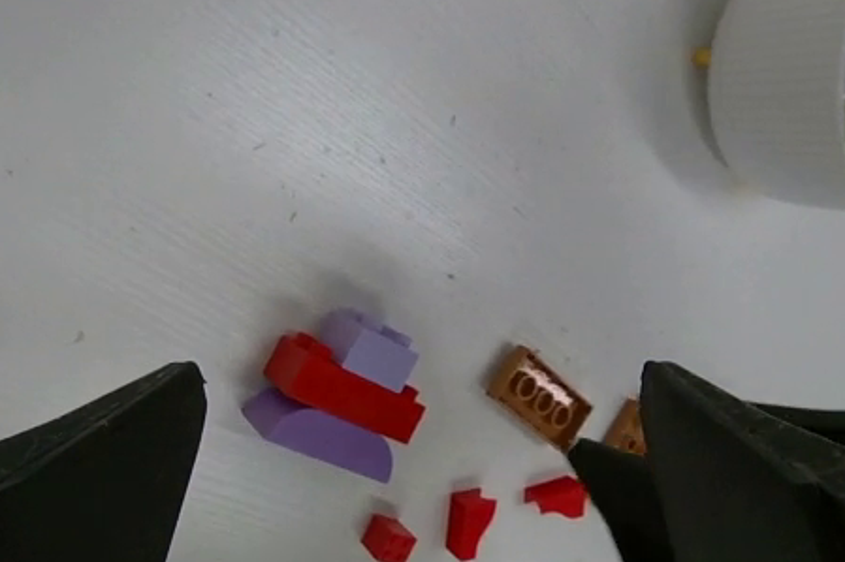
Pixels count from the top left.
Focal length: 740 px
The left/right gap between the gripper fingers and the purple lego at pixel (286, 423) measures 57mm to the left.
